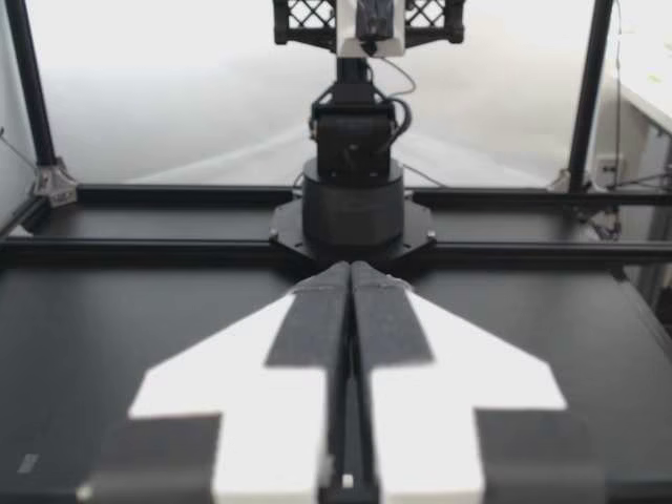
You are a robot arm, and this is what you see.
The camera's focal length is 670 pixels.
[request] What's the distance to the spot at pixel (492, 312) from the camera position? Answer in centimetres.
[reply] 68.3cm
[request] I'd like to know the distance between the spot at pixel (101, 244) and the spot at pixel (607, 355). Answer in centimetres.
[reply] 56.4cm
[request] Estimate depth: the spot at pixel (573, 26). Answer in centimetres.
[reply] 87.2cm
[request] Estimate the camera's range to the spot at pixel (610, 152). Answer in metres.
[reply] 0.971m
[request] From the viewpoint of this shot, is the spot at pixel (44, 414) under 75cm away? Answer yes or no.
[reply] yes
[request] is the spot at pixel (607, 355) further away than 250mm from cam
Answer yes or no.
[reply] yes
